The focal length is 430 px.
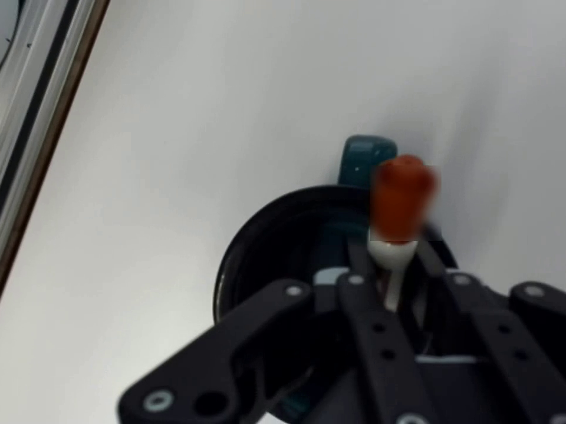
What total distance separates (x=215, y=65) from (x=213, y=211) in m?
0.097

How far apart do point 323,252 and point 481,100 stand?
0.156 m

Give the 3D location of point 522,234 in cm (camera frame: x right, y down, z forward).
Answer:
(14.8, 1.4, 26.1)

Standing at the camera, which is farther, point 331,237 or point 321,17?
point 321,17

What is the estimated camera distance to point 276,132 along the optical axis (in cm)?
28.3

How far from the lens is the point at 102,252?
0.292 m

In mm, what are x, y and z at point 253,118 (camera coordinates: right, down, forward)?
(-19, -62, 285)

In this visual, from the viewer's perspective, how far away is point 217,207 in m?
0.285

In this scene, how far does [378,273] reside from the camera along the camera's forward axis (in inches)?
6.14

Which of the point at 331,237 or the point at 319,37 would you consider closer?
the point at 331,237

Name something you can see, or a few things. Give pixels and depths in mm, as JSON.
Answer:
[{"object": "orange cap", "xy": [402, 200], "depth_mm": 143}]

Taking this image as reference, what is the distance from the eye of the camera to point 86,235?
0.294 m

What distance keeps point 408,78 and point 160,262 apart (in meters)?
0.201

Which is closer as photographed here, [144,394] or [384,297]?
[144,394]

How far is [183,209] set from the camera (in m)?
0.287

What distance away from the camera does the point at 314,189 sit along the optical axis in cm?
18.7

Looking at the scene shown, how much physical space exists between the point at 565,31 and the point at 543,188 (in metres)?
0.100

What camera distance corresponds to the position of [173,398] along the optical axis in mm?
83
